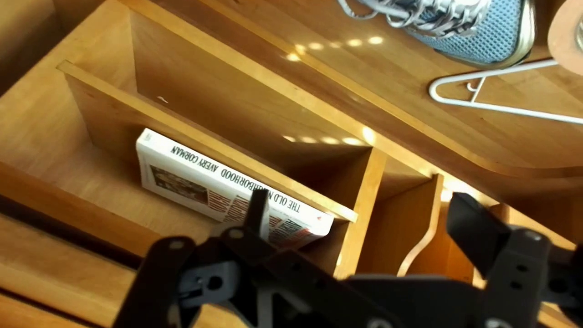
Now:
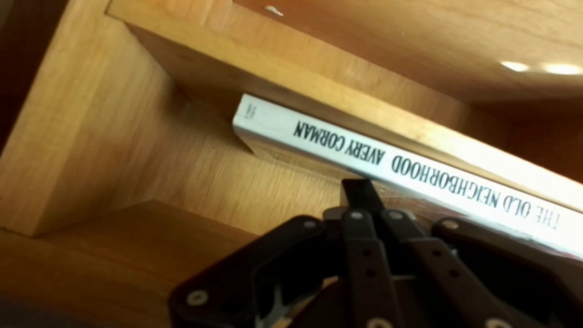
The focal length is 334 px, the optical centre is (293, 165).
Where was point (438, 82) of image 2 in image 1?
[264, 153]
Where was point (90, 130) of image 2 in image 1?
[30, 116]
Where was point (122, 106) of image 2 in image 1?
[49, 114]
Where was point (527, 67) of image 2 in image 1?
[294, 139]
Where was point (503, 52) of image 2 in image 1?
[280, 128]
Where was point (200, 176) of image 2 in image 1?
[88, 194]
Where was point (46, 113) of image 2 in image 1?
[12, 101]
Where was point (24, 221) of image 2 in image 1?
out of view
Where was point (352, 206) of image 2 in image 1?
on the gripper
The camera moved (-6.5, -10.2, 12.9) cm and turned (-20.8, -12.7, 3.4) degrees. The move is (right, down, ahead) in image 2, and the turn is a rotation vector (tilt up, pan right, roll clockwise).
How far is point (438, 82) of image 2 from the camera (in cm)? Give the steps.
In image 1: (264, 153)
Lens distortion: small
Without the rotation = (264, 153) rotated by (20.8, 12.7, -3.4) degrees = (335, 23)
Parallax in x = 335 - 438 = -103 px
Pixels from centre = 335 - 293 = 42 px
Depth = (focal length · move right - pixels from centre · move ahead) / parallax = (334 · (-6.5) - 42 · 12.9) / (-103) = (-2171 - 541.8) / (-103) = -2712.8 / (-103) = 26.3 cm
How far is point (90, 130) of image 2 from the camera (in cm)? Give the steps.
In image 1: (30, 116)
Lens distortion: small
Without the rotation = (30, 116) rotated by (20.8, 12.7, -3.4) degrees = (107, 10)
Parallax in y = 10 - 130 = -120 px
Pixels from centre = 10 - 165 = -155 px
Depth = (focal length · move down - pixels from centre · move ahead) / parallax = (334 · (-10.2) - (-155) · 12.9) / (-120) = (-3406.8 - (-1999.5)) / (-120) = -1407.3 / (-120) = 11.7 cm
